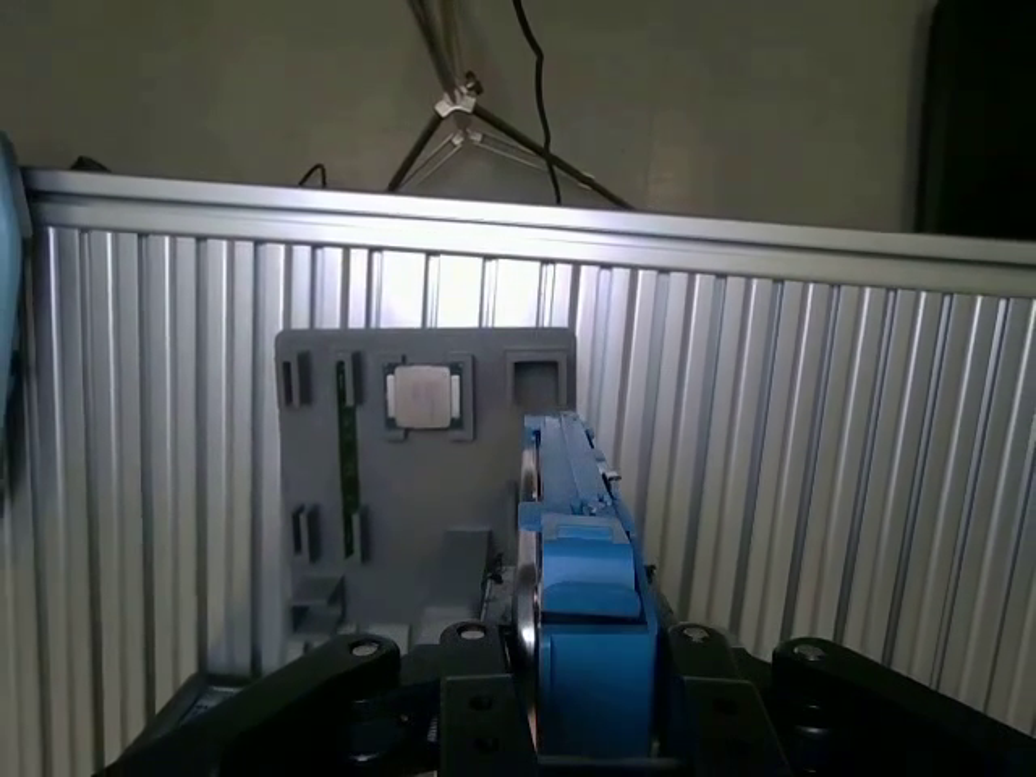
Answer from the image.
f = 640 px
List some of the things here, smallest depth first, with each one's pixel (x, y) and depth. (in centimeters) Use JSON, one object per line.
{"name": "green RAM stick", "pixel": [347, 413], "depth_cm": 44.0}
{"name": "metal tripod", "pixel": [478, 125], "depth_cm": 109.6}

